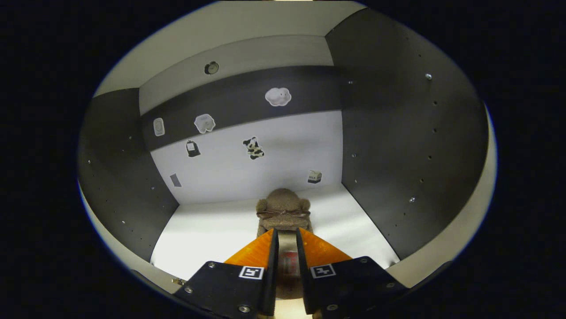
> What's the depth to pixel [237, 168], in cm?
34.0 cm
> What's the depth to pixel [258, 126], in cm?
30.0 cm
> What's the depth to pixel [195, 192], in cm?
36.2 cm
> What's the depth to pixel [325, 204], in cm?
31.3 cm
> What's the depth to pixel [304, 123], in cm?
30.4 cm
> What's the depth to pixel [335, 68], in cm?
23.0 cm
